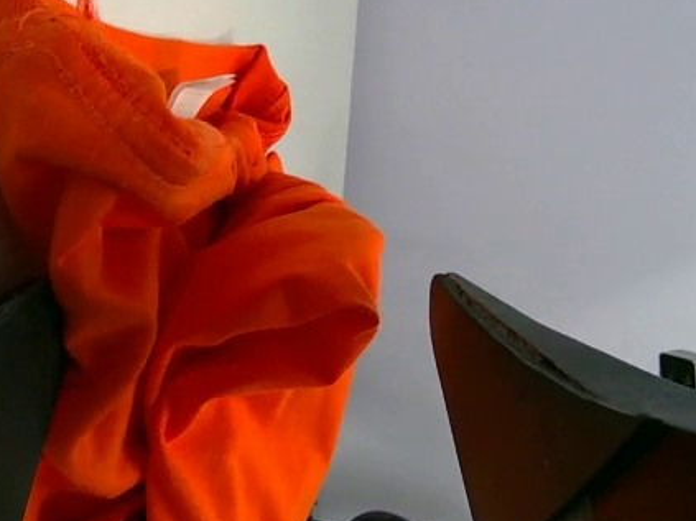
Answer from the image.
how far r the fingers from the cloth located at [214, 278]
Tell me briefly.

Estimated at 1.1 cm.

